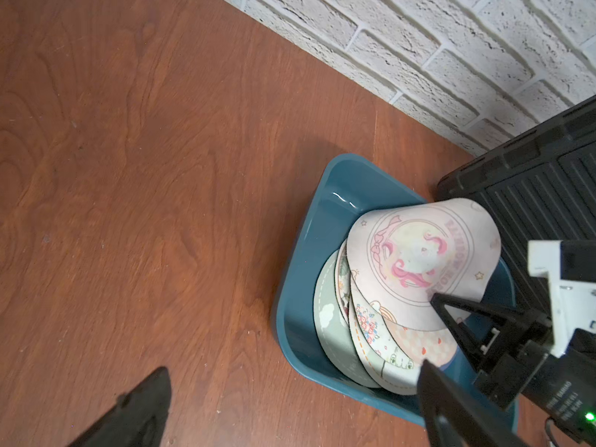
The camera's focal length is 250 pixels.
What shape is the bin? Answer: It is a rectangle with rounded corners.
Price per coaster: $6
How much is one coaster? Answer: $6 each
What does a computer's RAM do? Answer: Holds data temporarily while in use
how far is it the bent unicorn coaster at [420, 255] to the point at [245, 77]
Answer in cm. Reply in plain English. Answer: Straight-line distance, the bent unicorn coaster at [420, 255] to the point at [245, 77]: 33.8cm.
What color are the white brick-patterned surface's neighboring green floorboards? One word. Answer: Brown
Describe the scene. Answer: A blue bin holding several thin, decorated pieces sits on a brown wood-grain surface. A black gripper at the right is at the edge of the top piece, which has a pink unicorn design. A black ribbed object and a white brick-patterned surface are in the upper right.
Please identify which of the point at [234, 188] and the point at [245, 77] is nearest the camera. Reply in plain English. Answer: Between the point at [245, 77] and the point at [234, 188], the nearer to the camera turns out to be the point at [234, 188].
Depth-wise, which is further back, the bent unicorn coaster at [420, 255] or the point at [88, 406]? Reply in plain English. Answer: Comparing how far the bent unicorn coaster at [420, 255] and the point at [88, 406] are from the camera, the farther is the bent unicorn coaster at [420, 255].
